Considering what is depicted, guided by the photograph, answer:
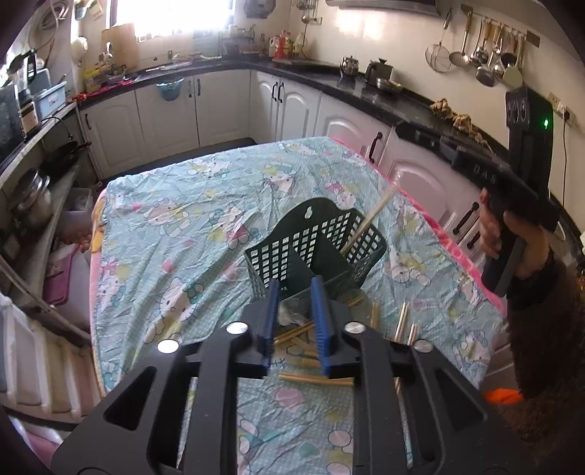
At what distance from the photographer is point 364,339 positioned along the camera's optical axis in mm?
75

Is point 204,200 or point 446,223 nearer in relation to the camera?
point 204,200

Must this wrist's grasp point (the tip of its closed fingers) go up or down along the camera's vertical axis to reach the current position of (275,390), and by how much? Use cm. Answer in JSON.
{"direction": "down", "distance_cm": 17.3}

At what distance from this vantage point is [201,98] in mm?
1252

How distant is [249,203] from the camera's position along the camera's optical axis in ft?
1.549

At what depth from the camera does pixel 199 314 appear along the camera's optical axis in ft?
0.997

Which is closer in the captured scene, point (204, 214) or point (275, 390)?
point (275, 390)

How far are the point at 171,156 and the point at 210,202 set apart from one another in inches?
51.92

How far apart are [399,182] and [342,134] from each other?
1.051 feet

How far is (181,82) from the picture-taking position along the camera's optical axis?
1.049m

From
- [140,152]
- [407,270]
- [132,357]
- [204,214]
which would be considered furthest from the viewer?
[140,152]

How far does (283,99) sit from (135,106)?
0.970m

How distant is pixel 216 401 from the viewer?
48mm

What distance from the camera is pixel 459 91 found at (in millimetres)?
690

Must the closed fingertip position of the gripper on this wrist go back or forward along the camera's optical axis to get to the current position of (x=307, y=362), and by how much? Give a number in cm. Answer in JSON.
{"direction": "forward", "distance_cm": 14.0}

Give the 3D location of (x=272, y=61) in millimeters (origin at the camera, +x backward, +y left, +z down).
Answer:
(-1235, 138, -1199)

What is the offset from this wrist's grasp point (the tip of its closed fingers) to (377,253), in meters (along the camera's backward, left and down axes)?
(-0.161, -0.117, -0.008)

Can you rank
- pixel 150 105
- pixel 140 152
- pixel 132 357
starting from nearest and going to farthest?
pixel 132 357
pixel 150 105
pixel 140 152

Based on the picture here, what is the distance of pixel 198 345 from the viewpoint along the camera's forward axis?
75mm

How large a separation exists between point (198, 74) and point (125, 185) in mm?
1133

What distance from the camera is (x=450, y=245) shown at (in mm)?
459

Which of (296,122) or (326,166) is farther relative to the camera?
(296,122)

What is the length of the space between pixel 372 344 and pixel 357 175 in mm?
573

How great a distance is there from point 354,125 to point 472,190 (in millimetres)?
487

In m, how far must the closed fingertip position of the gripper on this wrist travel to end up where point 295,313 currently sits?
0.157

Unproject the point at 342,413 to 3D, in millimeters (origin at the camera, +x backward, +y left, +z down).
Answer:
(-226, -68, 243)

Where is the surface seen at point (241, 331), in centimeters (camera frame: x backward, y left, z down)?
(-7.9, 1.9, 3.8)
